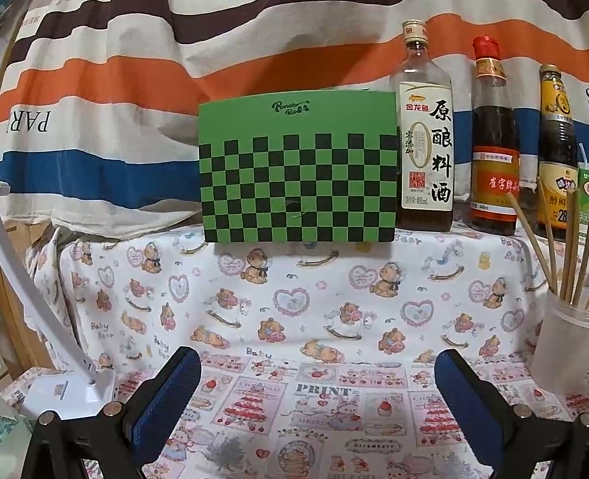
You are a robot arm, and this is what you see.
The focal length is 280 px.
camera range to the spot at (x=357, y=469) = 14.5 cm
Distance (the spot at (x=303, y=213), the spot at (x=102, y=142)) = 28.5 cm
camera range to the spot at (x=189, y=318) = 29.4 cm
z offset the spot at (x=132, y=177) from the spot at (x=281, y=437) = 11.5 cm
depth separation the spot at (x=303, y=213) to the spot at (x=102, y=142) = 4.7 cm
